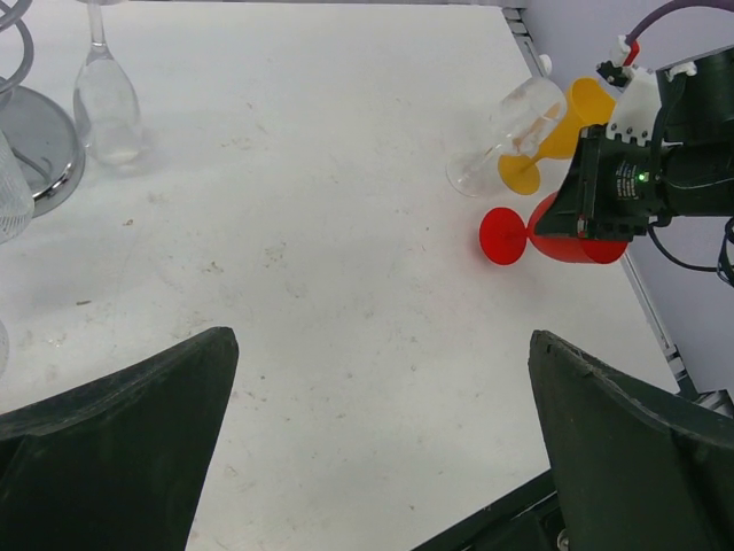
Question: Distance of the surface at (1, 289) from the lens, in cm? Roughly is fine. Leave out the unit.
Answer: 47

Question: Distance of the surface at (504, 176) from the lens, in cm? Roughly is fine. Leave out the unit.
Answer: 72

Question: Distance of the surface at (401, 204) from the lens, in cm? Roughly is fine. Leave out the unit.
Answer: 65

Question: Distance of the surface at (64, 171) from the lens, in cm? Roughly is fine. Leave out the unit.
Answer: 51

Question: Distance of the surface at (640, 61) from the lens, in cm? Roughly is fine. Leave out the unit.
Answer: 73

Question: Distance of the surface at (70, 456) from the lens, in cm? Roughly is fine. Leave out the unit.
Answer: 8

